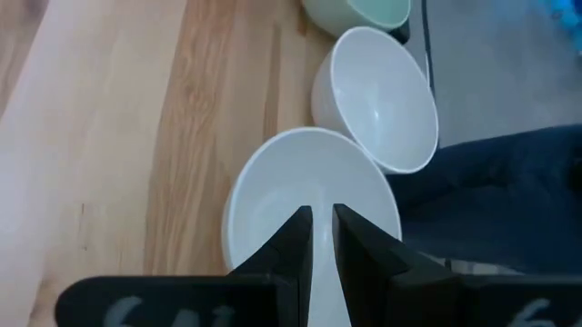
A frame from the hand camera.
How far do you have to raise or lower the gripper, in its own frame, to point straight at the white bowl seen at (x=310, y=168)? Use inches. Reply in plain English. The up/down move of the end effector in its own frame that lines it up with the white bowl seen at (x=310, y=168) is 1.4 inches down.
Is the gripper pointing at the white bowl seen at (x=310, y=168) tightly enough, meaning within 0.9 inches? no
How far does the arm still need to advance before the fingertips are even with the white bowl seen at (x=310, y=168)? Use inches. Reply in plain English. The approach-axis offset between the TCP and the white bowl seen at (x=310, y=168) is 5.9 inches.
